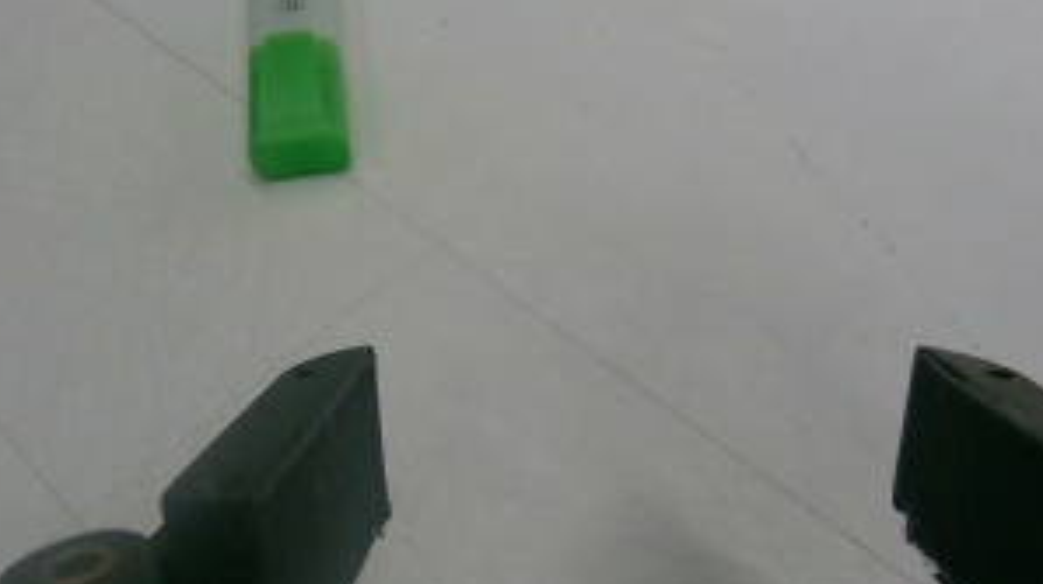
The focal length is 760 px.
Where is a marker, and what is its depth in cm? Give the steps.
Location: (299, 92)
Edge pixels: (250, 57), (337, 57)
Size in the image = 337 - 250 = 87 px
Real size ~ 2.2 cm
Depth = focal length * real size / size in the image = 760 * 2.2 / 87 = 19.2 cm
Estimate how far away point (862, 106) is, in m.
0.214
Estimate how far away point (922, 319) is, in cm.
17.4
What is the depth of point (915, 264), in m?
0.183
